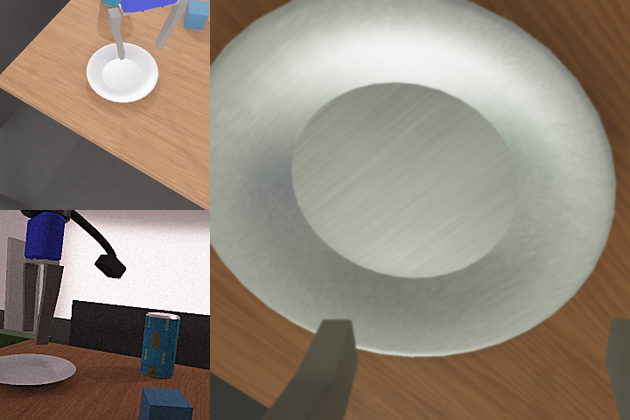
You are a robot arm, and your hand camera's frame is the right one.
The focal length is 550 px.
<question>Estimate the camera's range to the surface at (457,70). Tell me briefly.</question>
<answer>Depth: 18.6 centimetres.</answer>
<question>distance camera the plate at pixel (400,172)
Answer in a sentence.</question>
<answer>That's 21.6 centimetres.</answer>
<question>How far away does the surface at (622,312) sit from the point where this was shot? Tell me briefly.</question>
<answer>24.7 centimetres from the camera.</answer>
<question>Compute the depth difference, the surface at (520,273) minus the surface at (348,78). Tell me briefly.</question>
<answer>About 3.3 centimetres.</answer>
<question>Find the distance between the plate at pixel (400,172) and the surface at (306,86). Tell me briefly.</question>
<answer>Straight line: 4.7 centimetres.</answer>
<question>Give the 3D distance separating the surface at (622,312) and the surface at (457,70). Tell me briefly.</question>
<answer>Best guess: 13.8 centimetres.</answer>
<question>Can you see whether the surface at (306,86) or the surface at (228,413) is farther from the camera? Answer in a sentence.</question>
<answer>The surface at (228,413) sits farther back.</answer>
